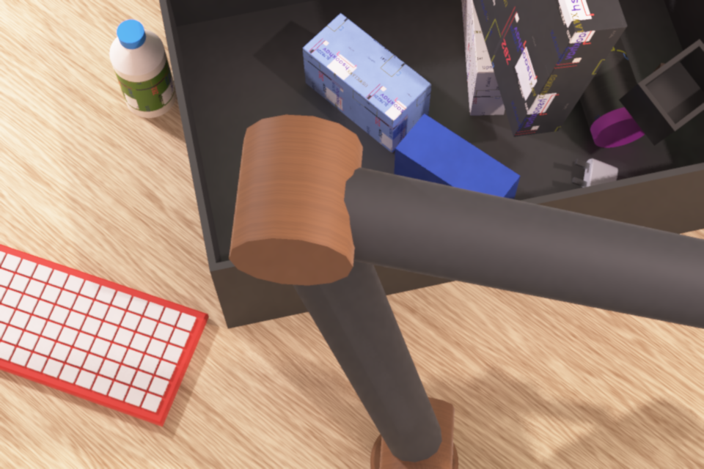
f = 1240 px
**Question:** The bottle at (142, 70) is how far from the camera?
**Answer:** about 1.36 metres

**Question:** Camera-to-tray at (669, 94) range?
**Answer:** about 1.34 metres

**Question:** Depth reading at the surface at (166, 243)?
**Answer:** about 1.39 metres

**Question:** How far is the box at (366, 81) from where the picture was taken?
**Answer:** about 1.38 metres

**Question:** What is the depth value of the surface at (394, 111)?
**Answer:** about 1.36 metres

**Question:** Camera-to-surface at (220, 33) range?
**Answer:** about 1.50 metres

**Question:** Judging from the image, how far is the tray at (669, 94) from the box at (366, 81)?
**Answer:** about 0.33 metres

